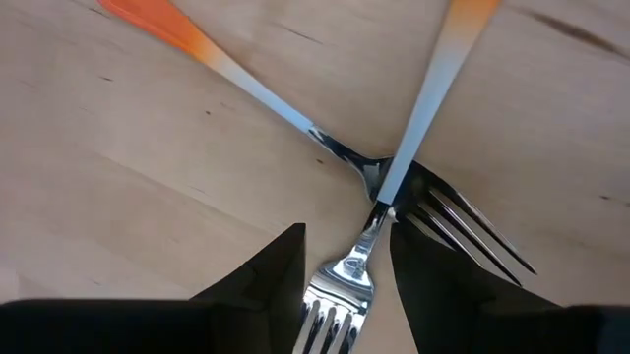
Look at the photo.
Point (473, 134) lies at roughly 4.0 inches from the camera.
The 3D distance between point (434, 108) and point (206, 113) comes to 3.3 inches.
Comparing how far point (338, 225) and point (434, 108) are from the camera, the nearer is point (434, 108).
Point (271, 196) and point (176, 271) sit about 2.6 inches from each other.
The camera depth at point (176, 271) is 5.9 inches.
Point (206, 113) is at a depth of 4.9 inches.
From point (473, 134) to point (296, 72) it is 2.4 inches.
The camera sees point (271, 196) at a depth of 5.0 inches.
